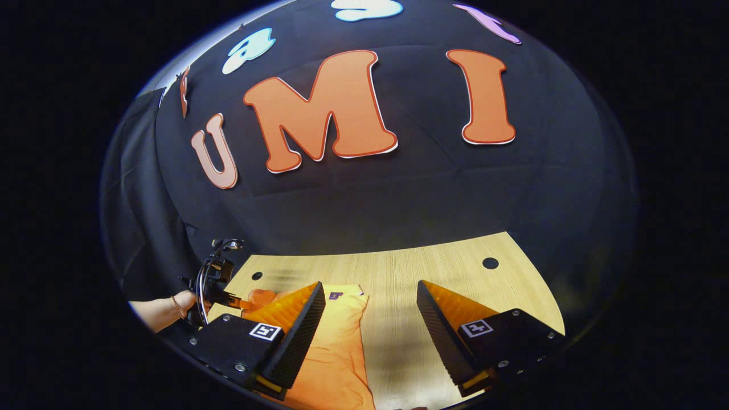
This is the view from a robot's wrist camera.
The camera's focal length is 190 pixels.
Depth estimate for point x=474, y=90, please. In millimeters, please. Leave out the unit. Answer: 264
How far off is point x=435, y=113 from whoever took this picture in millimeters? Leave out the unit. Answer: 327
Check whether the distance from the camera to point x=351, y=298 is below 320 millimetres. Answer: no
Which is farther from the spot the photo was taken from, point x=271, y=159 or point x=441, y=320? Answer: point x=271, y=159
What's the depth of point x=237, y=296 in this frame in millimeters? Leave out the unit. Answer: 487
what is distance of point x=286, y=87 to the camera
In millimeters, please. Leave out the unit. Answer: 315
